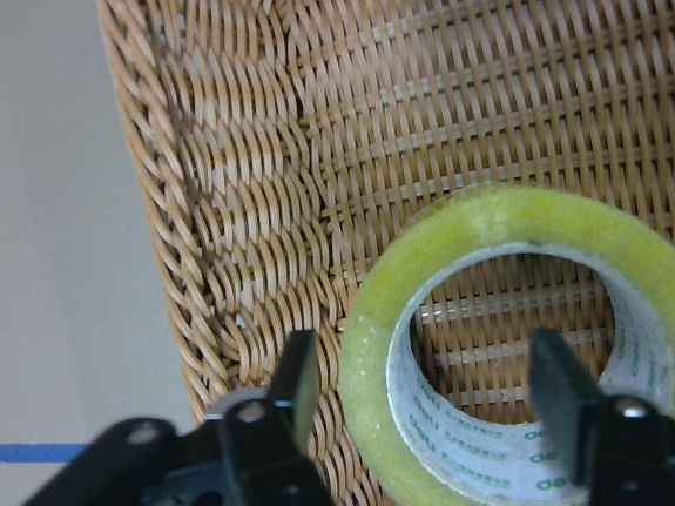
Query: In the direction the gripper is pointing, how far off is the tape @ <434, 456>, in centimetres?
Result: approx. 1.6 cm
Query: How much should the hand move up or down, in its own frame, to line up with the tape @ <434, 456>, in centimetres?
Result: 4.4 cm down
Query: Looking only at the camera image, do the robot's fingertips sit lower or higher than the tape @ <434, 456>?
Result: higher
